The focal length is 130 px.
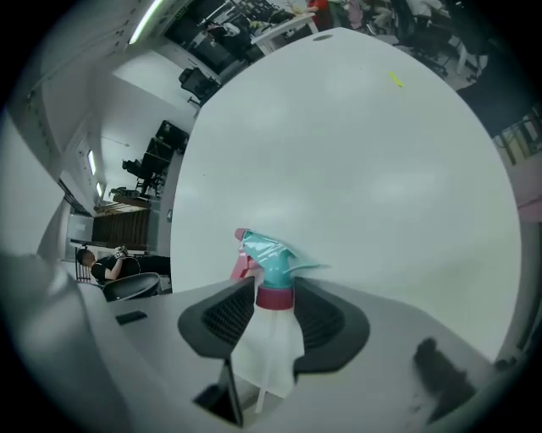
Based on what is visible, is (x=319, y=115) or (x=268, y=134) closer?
(x=319, y=115)

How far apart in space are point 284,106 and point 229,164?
136 millimetres

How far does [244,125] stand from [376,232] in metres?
0.27

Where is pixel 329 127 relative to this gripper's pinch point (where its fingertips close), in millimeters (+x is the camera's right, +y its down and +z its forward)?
(73, -160, 20)

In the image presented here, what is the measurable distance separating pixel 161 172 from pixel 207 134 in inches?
155.22

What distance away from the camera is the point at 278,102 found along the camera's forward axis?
0.585 feet

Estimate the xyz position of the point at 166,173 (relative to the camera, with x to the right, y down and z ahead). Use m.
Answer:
(-2.732, -1.090, 2.588)

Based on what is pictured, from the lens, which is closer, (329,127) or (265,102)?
(329,127)

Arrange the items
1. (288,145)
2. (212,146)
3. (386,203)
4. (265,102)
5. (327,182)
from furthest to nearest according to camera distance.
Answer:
(212,146), (265,102), (288,145), (327,182), (386,203)

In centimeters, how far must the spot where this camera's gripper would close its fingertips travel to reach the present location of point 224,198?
15.0

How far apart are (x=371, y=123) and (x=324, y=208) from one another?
0.11 meters

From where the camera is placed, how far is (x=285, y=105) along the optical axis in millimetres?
168

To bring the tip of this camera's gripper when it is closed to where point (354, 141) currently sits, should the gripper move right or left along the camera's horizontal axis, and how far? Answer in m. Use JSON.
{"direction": "right", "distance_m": 0.093}

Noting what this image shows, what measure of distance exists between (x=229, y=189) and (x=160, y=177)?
4138 millimetres

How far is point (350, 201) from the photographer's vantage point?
0.362 ft

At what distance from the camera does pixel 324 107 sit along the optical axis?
5.21 inches

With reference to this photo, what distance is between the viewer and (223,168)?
8.75 inches

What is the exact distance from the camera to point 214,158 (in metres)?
0.25

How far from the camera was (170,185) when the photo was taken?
2.52m

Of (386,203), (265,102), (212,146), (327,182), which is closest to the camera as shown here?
(386,203)

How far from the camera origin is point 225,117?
0.27 m

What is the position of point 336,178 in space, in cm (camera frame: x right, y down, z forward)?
(6.3, -3.8, 12.0)

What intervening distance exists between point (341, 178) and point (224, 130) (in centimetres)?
27.9

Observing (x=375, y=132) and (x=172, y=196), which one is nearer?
(x=375, y=132)

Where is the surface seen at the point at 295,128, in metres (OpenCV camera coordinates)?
(0.030, -0.120, 0.151)

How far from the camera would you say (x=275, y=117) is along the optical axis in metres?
0.17
